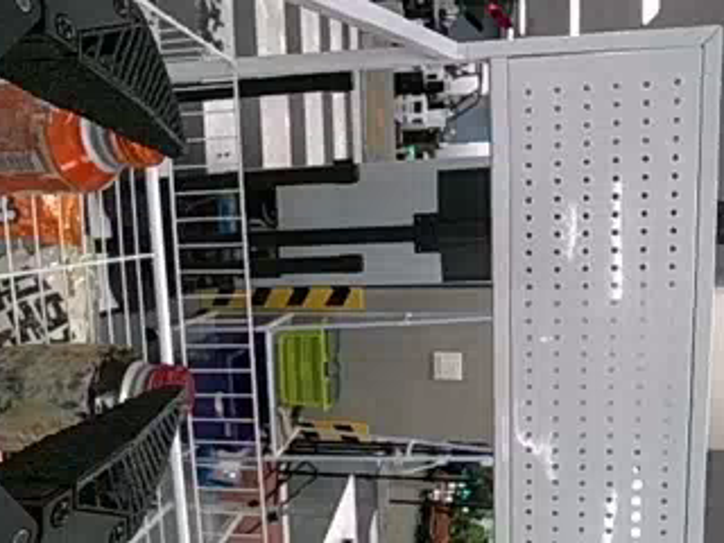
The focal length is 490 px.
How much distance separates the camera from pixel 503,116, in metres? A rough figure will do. 0.43 m
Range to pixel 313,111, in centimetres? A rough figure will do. 215 cm
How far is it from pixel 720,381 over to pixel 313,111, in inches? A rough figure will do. 81 in
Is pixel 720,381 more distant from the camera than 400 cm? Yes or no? no
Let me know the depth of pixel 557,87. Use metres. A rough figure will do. 0.42 m
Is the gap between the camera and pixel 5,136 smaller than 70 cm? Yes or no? yes
